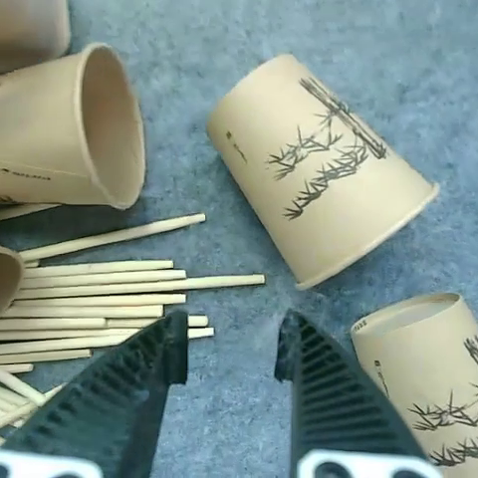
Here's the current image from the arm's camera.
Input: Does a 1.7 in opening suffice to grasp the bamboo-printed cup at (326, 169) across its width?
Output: no
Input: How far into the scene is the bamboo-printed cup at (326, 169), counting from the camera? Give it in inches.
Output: 6.9 in
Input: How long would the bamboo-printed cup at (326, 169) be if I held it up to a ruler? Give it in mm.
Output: 87 mm
